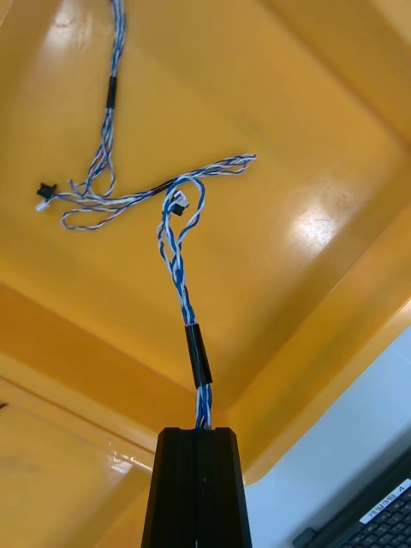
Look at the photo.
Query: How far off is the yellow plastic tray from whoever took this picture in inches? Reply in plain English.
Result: The range from the camera to the yellow plastic tray is 11.0 in.
